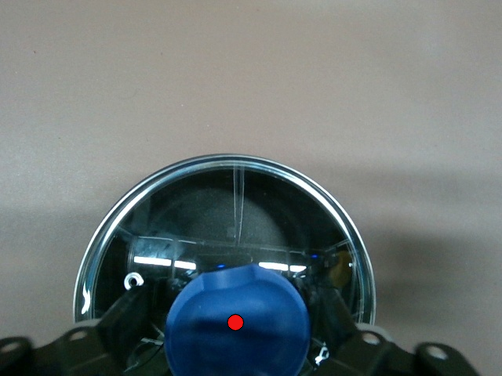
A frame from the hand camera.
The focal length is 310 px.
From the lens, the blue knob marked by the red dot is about 124 millimeters away.
